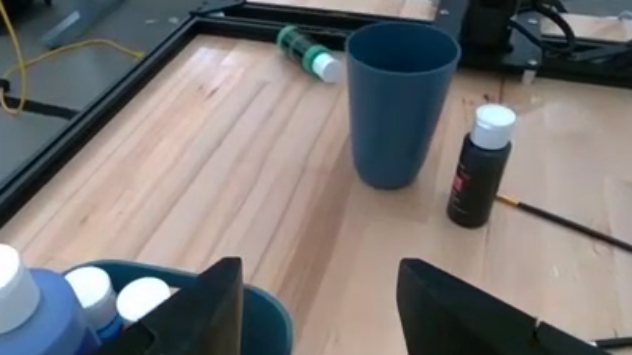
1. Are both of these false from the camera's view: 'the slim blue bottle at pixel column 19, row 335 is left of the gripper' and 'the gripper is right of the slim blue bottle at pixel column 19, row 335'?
No.
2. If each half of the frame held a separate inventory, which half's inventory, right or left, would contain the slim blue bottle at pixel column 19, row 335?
Left.
